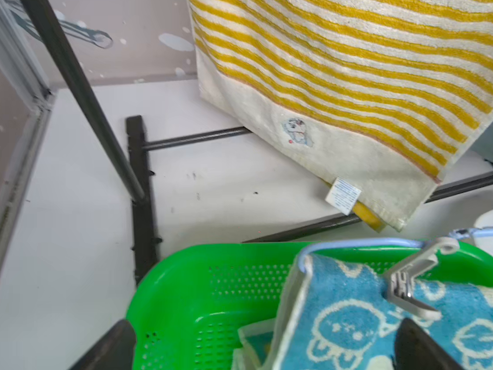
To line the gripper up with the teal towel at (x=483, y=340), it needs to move one hundred forty-three millimetres to the right.
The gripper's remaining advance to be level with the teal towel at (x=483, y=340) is sixty-two millimetres.
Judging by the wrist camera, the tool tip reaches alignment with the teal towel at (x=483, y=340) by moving down.
